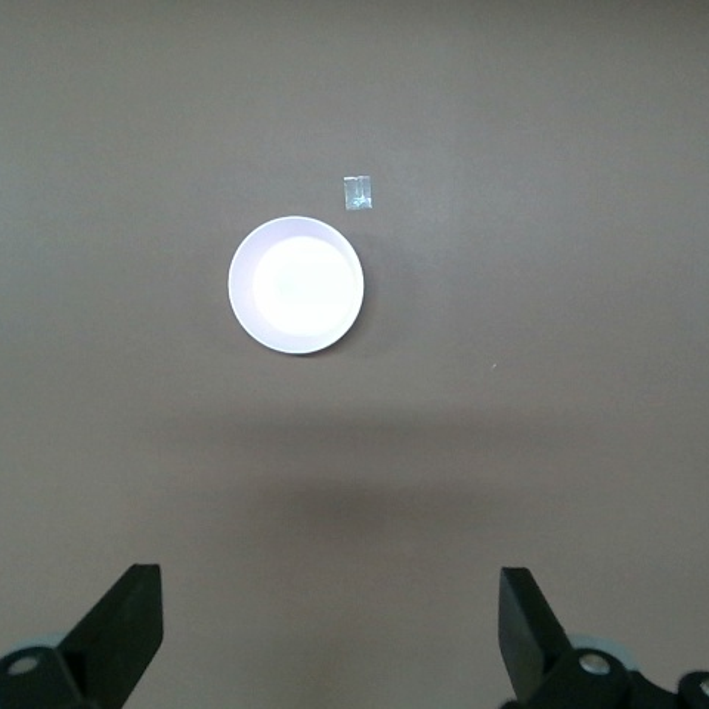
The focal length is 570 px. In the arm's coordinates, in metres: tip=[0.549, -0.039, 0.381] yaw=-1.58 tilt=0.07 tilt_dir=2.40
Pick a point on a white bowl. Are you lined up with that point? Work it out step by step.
White bowl: at (297, 281)
Going straight down, the gripper lands at: (377, 369)
Error right in the image: about -0.075 m
Error up in the image: about 0.085 m
Image right, in the arm's axes = (cos(yaw), sin(yaw)) = (cos(-1.58), sin(-1.58)) = (-0.009, -1.000)
Image up, in the arm's axes = (-sin(yaw), cos(yaw)) = (1.000, -0.009)
Move = error right * image right + error up * image up = -0.075 * (-0.009, -1.000) + 0.085 * (1.000, -0.009) = (0.086, 0.074) m
Goal = tip + move = (0.549, -0.039) + (0.086, 0.074) = (0.635, 0.035) m
Distance to move = sqrt(0.086^2 + 0.074^2) = 0.113 m
Lined up (within 0.02 m)? 0.113 >= 0.02, so no
